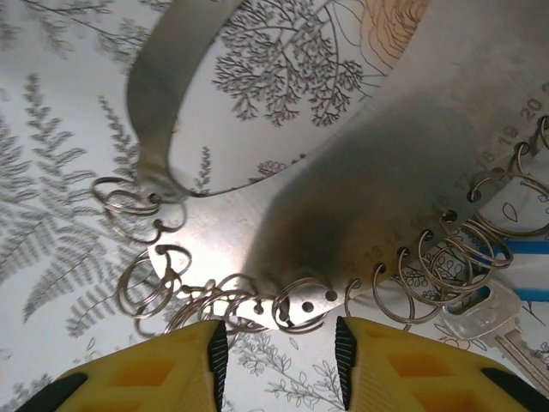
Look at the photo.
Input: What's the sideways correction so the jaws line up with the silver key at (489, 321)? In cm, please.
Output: Right 7.3 centimetres
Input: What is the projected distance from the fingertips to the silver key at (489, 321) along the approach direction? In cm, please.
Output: 1.8 centimetres
